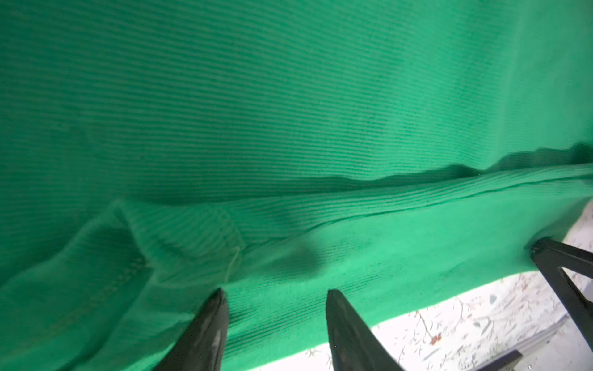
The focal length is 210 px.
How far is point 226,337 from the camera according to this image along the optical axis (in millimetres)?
93

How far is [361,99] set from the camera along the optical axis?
3.06 inches

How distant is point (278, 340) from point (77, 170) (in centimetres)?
11.3

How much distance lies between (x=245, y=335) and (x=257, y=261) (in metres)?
0.043

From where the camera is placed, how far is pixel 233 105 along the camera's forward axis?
0.223ft

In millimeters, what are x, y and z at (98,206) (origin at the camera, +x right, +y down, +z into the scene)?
(-57, 7, 66)

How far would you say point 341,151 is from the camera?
0.273 ft

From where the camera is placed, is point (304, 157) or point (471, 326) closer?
point (304, 157)

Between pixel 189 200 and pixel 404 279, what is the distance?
0.139 metres

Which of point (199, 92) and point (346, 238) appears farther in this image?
point (346, 238)

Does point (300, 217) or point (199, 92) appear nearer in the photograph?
point (199, 92)

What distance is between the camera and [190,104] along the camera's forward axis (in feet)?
0.211

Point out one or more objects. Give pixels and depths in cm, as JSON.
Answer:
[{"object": "lengthwise fold ridge", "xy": [353, 198], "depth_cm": 9.0}]

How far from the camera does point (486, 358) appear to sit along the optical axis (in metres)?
0.332

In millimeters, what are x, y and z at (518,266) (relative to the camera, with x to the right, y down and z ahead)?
(224, 72, 194)

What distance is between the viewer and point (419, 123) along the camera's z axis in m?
0.089

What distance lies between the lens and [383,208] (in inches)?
3.80

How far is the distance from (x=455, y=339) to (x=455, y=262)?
17.1cm
